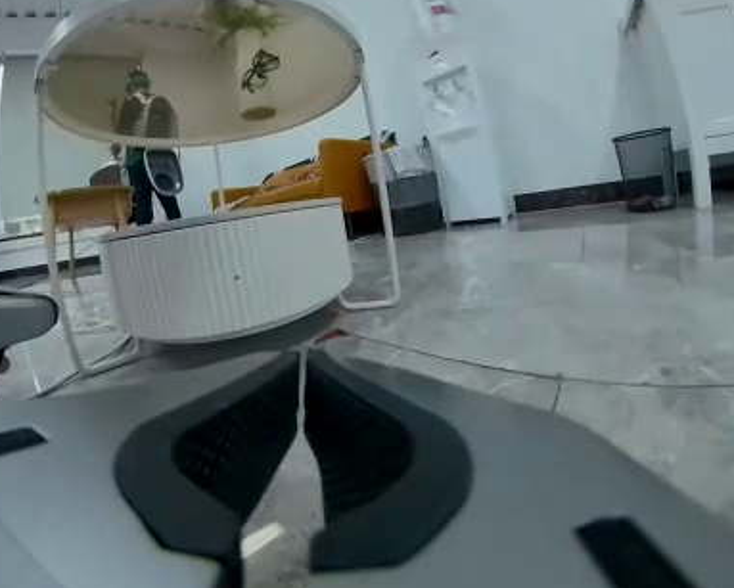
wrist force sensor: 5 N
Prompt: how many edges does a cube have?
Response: 12

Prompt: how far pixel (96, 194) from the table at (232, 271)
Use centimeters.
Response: 121.0 centimetres

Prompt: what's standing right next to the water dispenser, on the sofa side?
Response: A two-tone grey and white basket is next to the water dispenser.

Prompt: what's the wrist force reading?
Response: 5 N

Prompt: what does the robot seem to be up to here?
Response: Unclear, the gripper is empty, maybe moving around the room.

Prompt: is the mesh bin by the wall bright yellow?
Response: No, it's black.

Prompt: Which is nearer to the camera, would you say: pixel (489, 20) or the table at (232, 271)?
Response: the table at (232, 271)

